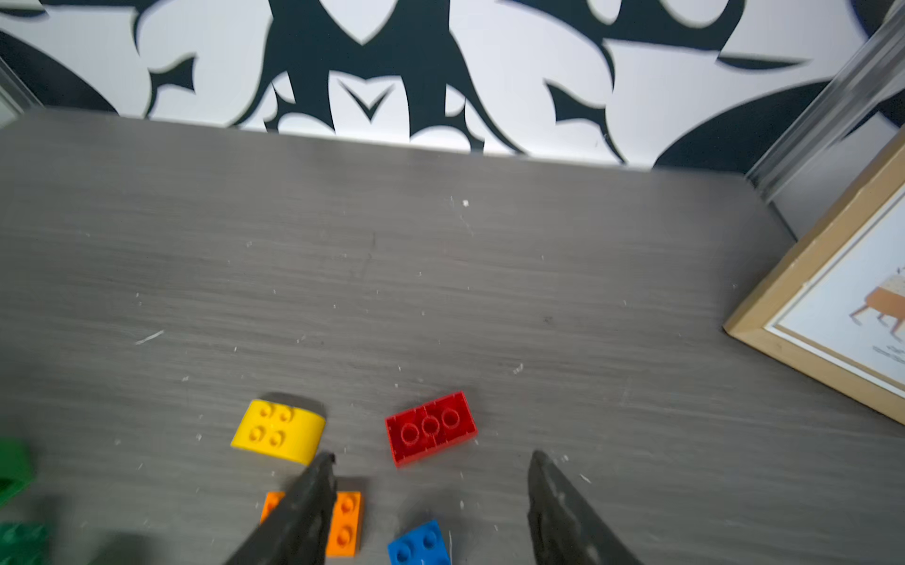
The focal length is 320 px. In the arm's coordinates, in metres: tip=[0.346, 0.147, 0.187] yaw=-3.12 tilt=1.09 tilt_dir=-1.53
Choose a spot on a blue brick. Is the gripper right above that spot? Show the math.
Blue brick: at (420, 542)
Going straight down, the gripper lands at: (442, 503)
Offset right in the image ≈ -0.013 m
Offset up in the image ≈ -0.020 m
Image right, in the arm's axes = (cos(yaw), sin(yaw)) = (cos(-3.12), sin(-3.12)) = (-1.000, -0.022)
Image up, in the arm's axes = (-sin(yaw), cos(yaw)) = (0.022, -1.000)
Move = offset right × image right + offset up × image up = -0.013 × (-1.000, -0.022) + (-0.020) × (0.022, -1.000) = (0.013, 0.020) m
Target = tip + move = (0.346, 0.147) + (0.013, 0.020) = (0.359, 0.167) m
Distance to move = √(0.013² + 0.020²) = 0.024 m
Lined up (within 0.02 m)? 0.024 ≥ 0.02, so no
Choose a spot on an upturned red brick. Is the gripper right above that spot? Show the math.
Upturned red brick: at (431, 427)
Going straight down, the gripper lands at: (442, 503)
Offset right in the image ≈ -0.008 m
Offset up in the image ≈ 0.043 m
Image right, in the arm's axes = (cos(yaw), sin(yaw)) = (cos(-3.12), sin(-3.12)) = (-1.000, -0.022)
Image up, in the arm's axes = (-sin(yaw), cos(yaw)) = (0.022, -1.000)
Move = offset right × image right + offset up × image up = -0.008 × (-1.000, -0.022) + 0.043 × (0.022, -1.000) = (0.009, -0.043) m
Target = tip + move = (0.346, 0.147) + (0.009, -0.043) = (0.355, 0.104) m
Distance to move = √(0.009² + (-0.043)²) = 0.044 m
Lined up (within 0.02 m)? 0.044 ≥ 0.02, so no
